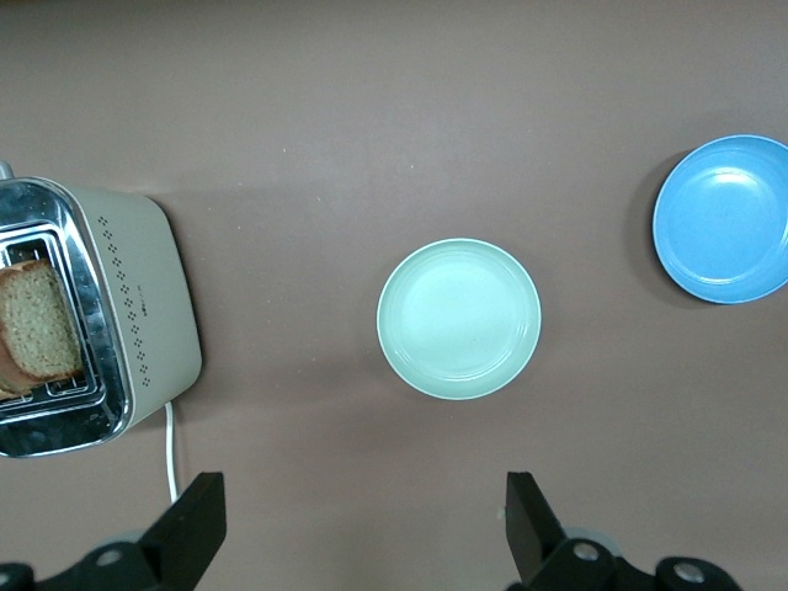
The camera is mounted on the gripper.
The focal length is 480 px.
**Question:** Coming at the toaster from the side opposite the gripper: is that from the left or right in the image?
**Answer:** Left.

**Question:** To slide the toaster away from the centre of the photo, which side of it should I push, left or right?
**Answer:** Right.

